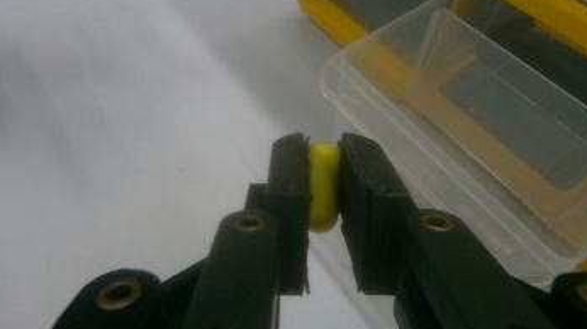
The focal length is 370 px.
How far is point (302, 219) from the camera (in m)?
0.073
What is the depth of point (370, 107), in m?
0.150
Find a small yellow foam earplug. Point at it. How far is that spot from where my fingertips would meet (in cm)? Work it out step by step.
Where the fingertips would meet: pixel (318, 158), depth: about 11.2 cm
Small yellow foam earplug: pixel (323, 151), depth: about 9.0 cm
Forward = object depth - fingertip depth = 9.0 - 11.2 = -2.2 cm
Right of the fingertips: about -0.1 cm
Down from the fingertips: about -0.3 cm
Distance = sqrt(forward^2 + right^2 + down^2) = sqrt((-2.2)^2 + (-0.1)^2 + (-0.3)^2) = 2.2 cm
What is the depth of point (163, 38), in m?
0.318
